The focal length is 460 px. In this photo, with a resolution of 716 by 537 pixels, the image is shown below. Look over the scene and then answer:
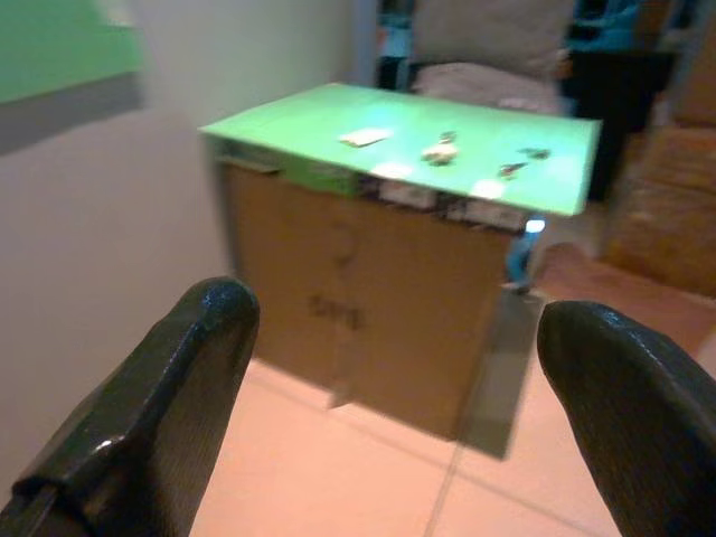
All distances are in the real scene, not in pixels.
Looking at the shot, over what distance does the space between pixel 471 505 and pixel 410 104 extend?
786mm

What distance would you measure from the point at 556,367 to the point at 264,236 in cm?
78.5

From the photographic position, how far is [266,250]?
858mm

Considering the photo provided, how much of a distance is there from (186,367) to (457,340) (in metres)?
0.737

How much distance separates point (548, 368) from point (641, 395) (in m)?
0.030

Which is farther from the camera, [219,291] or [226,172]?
[226,172]

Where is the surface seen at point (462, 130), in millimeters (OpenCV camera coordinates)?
(182, -249, 829)

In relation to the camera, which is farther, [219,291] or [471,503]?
[471,503]

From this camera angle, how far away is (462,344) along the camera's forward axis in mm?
770

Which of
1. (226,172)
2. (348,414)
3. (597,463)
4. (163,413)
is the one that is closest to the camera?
(163,413)

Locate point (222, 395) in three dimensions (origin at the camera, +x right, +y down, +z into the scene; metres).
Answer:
(-0.025, 0.023, 0.083)

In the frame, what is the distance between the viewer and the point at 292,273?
857 mm

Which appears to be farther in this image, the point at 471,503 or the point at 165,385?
the point at 471,503

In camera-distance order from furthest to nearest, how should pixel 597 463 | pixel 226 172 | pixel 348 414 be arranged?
pixel 348 414 > pixel 226 172 > pixel 597 463

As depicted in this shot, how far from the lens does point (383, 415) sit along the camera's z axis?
37.38 inches

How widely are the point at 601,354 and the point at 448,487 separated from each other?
2.847ft

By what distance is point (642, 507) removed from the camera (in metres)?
0.070

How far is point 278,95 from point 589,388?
961mm

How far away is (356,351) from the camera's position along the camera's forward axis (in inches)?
34.80

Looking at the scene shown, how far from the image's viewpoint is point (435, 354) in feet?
2.637

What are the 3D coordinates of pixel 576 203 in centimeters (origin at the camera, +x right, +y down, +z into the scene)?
(27.0, -8.1, 57.4)

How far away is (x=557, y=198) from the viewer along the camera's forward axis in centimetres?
58.7

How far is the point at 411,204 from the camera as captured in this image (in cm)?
65.5
